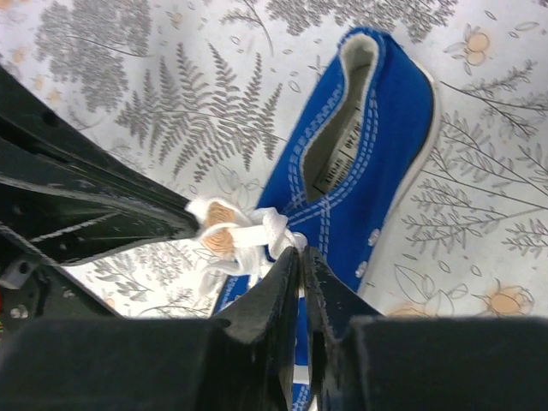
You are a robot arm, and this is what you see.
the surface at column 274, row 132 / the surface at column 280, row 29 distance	66 mm
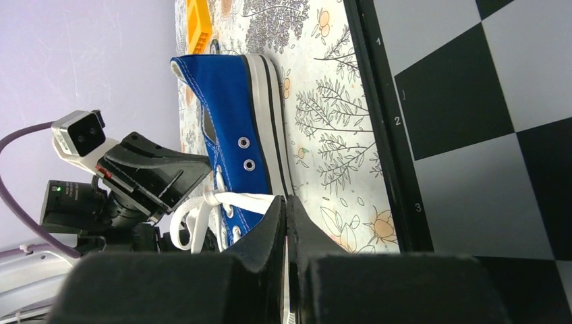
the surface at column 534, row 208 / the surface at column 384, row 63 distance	74 mm
